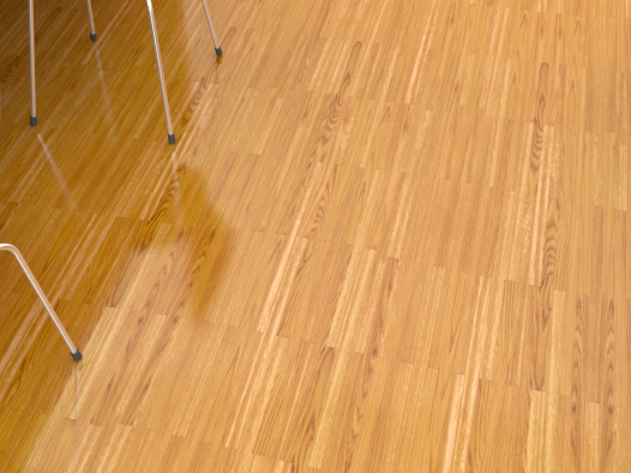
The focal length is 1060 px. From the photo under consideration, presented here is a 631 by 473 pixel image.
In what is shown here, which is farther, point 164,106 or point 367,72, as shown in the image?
point 367,72

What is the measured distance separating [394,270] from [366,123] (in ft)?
1.78

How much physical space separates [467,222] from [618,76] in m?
0.76

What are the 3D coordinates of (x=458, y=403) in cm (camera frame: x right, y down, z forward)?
(27, 32, 202)

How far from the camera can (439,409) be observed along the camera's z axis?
6.61ft

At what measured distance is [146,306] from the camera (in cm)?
223

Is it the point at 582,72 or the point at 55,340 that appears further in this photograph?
the point at 582,72

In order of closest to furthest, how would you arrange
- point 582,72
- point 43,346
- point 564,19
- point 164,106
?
point 43,346
point 164,106
point 582,72
point 564,19

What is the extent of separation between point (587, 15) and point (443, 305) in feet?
4.25

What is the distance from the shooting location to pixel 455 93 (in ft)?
9.18

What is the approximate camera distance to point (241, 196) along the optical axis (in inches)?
98.1

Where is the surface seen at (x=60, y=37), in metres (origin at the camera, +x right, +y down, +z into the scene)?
(-0.71, -0.55, 3.01)

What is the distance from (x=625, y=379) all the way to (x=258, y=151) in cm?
105

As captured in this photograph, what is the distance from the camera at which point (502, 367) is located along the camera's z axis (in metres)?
2.09

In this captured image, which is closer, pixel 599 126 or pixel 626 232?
pixel 626 232

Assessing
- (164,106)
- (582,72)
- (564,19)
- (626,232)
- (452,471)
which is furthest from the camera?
(564,19)

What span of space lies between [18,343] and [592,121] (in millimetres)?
1495

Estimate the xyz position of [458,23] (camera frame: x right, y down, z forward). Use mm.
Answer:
(416, -617, 3059)

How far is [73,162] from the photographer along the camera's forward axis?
2.59m

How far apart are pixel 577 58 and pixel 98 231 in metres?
1.40

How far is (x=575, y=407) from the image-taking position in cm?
201

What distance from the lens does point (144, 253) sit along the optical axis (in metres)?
2.35

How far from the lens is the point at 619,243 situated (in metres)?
2.35
